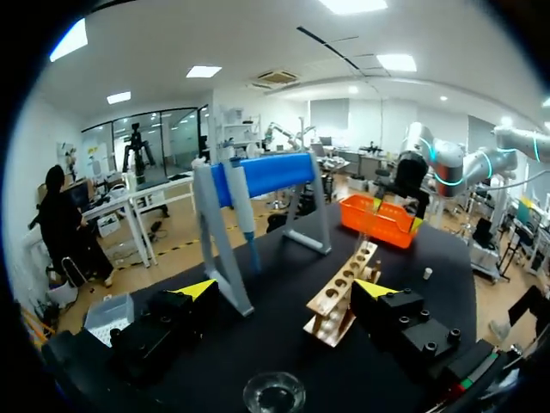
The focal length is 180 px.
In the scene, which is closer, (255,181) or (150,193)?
(255,181)

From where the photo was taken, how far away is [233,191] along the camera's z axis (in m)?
0.267

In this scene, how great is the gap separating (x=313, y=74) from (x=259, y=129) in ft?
7.266

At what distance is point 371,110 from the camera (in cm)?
430.0

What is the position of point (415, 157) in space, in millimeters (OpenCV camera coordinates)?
(286, -127, 307)

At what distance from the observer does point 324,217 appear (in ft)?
1.542

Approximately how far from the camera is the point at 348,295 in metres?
0.340

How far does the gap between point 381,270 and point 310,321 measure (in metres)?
0.253

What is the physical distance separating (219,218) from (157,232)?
2.467 meters

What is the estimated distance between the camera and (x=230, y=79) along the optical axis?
3.286m

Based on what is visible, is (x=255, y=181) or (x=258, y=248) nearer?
(x=255, y=181)

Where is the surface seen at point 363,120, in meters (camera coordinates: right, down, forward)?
(2.418, -2.861, 4.609)

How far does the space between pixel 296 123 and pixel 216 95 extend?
3.016 meters

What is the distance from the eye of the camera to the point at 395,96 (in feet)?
11.106

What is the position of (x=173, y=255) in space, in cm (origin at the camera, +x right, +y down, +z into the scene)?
(-118.7, 42.4, 166.9)

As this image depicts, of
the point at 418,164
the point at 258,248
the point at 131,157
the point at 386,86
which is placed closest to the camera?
the point at 418,164

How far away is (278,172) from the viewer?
358 mm

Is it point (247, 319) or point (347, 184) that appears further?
point (347, 184)

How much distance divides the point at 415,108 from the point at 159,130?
24.009ft

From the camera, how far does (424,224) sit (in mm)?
653

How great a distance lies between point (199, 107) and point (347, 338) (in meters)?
6.191

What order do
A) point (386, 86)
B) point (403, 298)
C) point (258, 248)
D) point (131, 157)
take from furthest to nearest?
point (386, 86), point (131, 157), point (258, 248), point (403, 298)

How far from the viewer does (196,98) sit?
4302 millimetres
